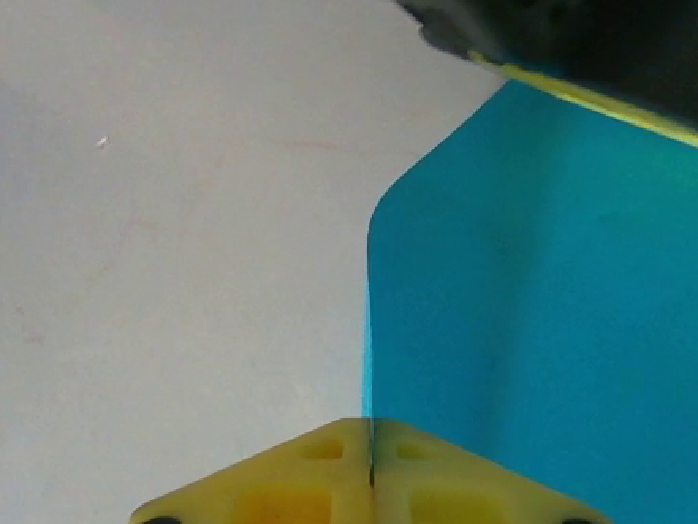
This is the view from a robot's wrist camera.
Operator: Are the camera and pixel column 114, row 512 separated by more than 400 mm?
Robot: No.
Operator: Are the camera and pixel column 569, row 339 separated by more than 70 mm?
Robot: Yes.
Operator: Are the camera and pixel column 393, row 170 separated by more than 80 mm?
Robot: Yes.
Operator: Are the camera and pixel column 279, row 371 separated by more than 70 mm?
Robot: Yes.
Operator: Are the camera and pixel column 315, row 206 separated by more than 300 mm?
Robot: No.
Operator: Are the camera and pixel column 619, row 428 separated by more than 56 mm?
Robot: Yes.
